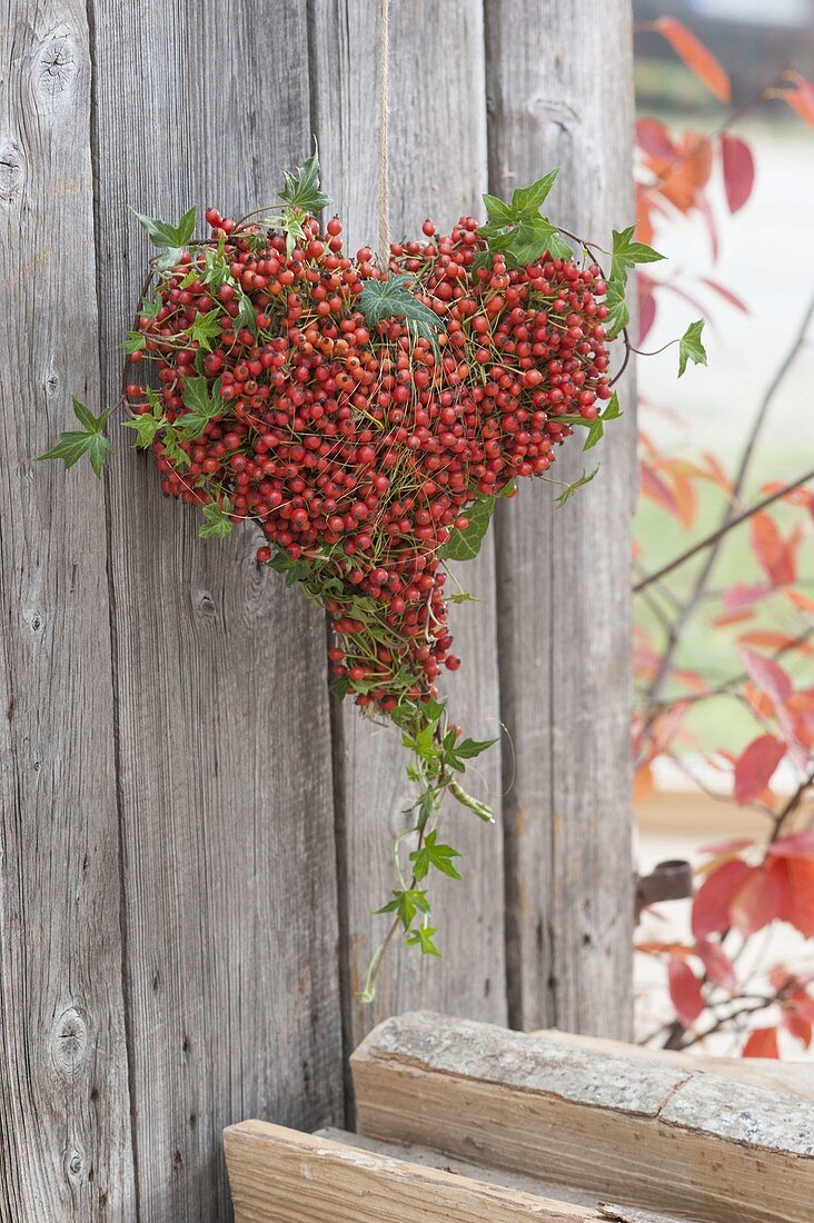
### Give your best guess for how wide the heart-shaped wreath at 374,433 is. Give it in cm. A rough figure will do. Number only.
35

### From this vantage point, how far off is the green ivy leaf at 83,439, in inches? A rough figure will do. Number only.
44

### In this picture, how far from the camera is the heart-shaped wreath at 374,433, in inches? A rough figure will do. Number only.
45

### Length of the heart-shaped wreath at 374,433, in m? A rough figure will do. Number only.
0.49

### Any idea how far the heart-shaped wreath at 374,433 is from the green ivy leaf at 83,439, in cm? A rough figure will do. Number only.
17

